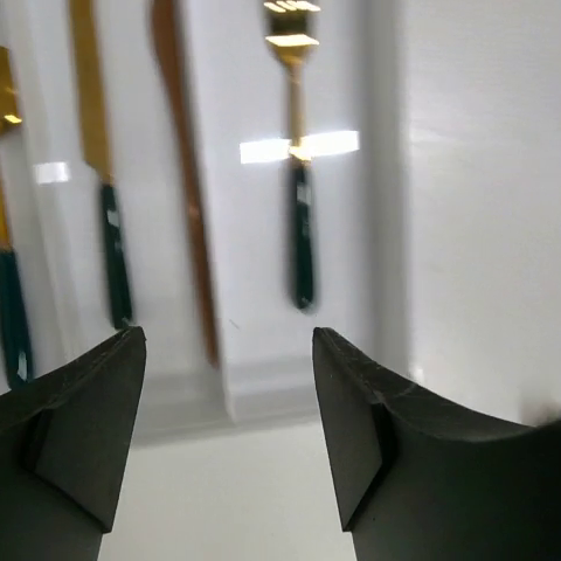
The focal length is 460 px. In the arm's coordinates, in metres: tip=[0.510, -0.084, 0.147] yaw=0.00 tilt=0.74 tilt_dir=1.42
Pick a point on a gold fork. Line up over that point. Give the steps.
Gold fork: pixel (289, 35)
Spot straight below the gripper: (208, 283)
Offset right in the image ≈ 0.046 m
Offset up in the image ≈ 0.132 m
Image right, in the arm's axes = (cos(yaw), sin(yaw)) = (cos(0.00), sin(0.00)) = (1.000, 0.000)
Image up, in the arm's axes = (-sin(yaw), cos(yaw)) = (0.000, 1.000)
Move = offset right × image right + offset up × image up = 0.046 × (1.000, 0.000) + 0.132 × (0.000, 1.000) = (0.046, 0.132) m
Goal = tip + move = (0.510, -0.084) + (0.046, 0.132) = (0.556, 0.048) m
Distance to move = √(0.046² + 0.132²) = 0.140 m
Already lined up (within 0.02 m)? 0.140 ≥ 0.02, so no
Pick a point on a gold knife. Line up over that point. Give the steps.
Gold knife: pixel (94, 113)
Spot straight below the gripper: (208, 283)
Offset right in the image ≈ -0.057 m
Offset up in the image ≈ 0.092 m
Image right, in the arm's axes = (cos(yaw), sin(yaw)) = (cos(0.00), sin(0.00)) = (1.000, 0.000)
Image up, in the arm's axes = (-sin(yaw), cos(yaw)) = (0.000, 1.000)
Move = offset right × image right + offset up × image up = -0.057 × (1.000, 0.000) + 0.092 × (0.000, 1.000) = (-0.057, 0.092) m
Goal = tip + move = (0.510, -0.084) + (-0.057, 0.092) = (0.453, 0.008) m
Distance to move = √((-0.057)² + 0.092²) = 0.108 m
Already lined up (within 0.02 m)? 0.108 ≥ 0.02, so no
